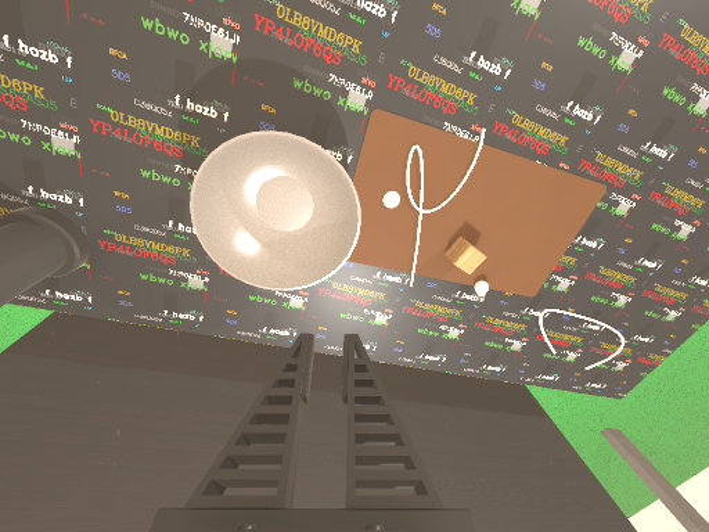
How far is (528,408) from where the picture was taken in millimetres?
895

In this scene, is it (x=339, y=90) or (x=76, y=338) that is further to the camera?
(x=76, y=338)

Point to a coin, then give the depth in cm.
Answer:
(391, 200), 39.5 cm

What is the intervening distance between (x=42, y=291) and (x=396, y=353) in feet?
1.835

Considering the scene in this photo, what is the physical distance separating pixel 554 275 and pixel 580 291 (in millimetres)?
80

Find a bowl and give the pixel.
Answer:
(274,211)

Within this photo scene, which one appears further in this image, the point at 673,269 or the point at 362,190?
the point at 673,269

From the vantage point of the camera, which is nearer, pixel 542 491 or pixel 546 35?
pixel 546 35

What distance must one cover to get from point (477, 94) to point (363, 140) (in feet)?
0.488

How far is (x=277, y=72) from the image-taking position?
313 millimetres

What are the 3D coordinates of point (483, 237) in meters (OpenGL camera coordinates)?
(0.203, 0.045, -0.444)

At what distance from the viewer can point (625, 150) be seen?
0.405 metres

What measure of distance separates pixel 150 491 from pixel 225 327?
26.7 cm

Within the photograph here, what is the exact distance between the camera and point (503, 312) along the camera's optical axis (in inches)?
20.78

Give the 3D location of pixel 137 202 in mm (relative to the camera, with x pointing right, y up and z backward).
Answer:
(-275, 80, -359)

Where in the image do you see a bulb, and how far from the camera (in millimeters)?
[481,290], 468 millimeters

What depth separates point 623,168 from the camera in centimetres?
41.8

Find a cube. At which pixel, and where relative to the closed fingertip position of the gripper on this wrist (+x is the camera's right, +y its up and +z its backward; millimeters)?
(464, 255), offset (173, 50, -275)

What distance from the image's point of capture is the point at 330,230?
385 millimetres

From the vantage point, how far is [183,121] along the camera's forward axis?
1.062 feet

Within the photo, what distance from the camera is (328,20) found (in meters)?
0.297
